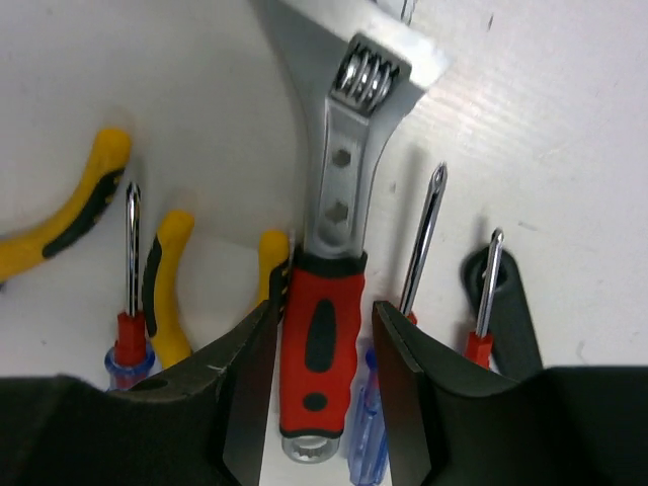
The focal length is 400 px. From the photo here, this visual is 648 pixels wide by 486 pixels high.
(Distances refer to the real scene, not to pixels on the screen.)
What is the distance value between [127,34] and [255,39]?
1.59 inches

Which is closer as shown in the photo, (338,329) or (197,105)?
(197,105)

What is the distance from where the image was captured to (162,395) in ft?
0.210

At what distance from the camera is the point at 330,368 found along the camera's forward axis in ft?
0.587

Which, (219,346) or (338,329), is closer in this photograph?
(219,346)

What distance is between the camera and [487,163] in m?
0.154

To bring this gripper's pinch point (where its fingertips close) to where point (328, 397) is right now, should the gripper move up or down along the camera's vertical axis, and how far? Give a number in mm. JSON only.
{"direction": "down", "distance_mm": 49}

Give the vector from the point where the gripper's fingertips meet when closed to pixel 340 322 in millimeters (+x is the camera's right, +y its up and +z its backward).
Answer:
(7, -9, -19)

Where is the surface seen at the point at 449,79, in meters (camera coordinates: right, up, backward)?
(0.042, 0.058, -0.138)

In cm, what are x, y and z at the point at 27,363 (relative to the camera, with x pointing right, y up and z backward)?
(-14.2, -5.6, -18.6)

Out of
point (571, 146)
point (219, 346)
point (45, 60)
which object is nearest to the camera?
point (219, 346)

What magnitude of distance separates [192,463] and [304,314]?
0.346 feet

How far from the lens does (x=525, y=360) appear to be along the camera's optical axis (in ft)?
0.641

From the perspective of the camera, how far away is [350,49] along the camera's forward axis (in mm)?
122

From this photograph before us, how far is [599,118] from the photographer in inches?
5.83

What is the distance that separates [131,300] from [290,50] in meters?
0.117

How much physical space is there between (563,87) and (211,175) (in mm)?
132

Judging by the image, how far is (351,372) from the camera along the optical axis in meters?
0.184

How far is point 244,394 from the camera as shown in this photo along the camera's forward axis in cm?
8.9

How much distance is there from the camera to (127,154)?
136 millimetres

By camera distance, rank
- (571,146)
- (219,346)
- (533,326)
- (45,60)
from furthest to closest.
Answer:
(533,326) → (571,146) → (45,60) → (219,346)

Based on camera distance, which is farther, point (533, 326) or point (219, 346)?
point (533, 326)

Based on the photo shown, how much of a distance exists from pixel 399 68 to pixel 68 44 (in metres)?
0.105

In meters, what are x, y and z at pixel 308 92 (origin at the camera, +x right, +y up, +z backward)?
(-0.007, 0.051, -0.132)

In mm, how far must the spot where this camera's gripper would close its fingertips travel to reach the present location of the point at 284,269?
23

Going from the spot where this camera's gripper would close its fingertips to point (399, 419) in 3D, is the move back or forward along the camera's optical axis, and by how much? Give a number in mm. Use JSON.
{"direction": "back", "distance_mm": 56}

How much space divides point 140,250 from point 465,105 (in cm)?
13.7
